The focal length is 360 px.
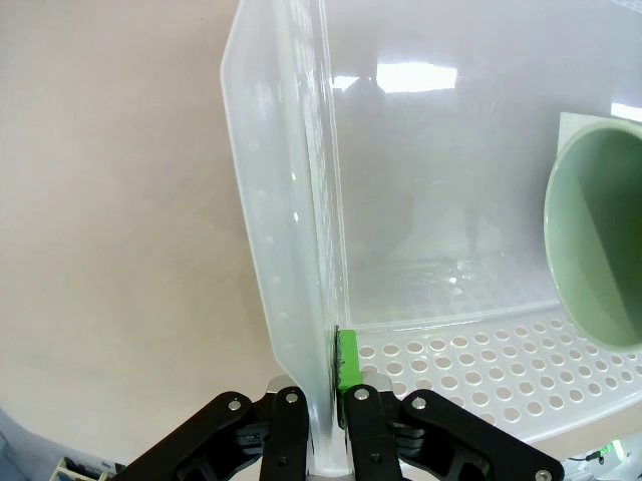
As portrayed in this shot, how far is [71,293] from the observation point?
197mm

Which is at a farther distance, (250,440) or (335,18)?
(335,18)

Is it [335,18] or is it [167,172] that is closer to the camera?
[335,18]

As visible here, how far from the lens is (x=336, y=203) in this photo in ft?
0.552

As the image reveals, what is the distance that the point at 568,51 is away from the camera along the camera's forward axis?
136 millimetres

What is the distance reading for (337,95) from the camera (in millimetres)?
147

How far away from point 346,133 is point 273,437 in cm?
12.3

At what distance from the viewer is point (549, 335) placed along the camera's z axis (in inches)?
6.53

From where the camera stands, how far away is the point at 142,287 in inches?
7.49

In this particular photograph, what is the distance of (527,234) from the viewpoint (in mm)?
172

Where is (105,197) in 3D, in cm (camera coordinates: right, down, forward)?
(-11.3, -2.5, 16.7)

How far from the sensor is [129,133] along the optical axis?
152 mm

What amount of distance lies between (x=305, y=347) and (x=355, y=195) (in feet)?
0.292

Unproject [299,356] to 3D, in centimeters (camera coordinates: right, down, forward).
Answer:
(-0.6, 3.0, 9.7)

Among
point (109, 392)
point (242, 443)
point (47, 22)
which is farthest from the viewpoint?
point (109, 392)

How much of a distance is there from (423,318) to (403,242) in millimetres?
47

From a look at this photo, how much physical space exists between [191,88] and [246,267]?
9.0 cm

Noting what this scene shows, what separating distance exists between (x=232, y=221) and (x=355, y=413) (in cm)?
10.9

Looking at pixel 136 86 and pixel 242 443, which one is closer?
pixel 242 443

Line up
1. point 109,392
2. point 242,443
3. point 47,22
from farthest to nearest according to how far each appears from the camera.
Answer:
1. point 109,392
2. point 47,22
3. point 242,443

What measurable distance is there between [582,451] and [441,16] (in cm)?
40.7

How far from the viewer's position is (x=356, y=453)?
7.9 centimetres

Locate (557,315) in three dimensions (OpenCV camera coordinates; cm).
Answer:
(13.7, 4.0, 17.8)
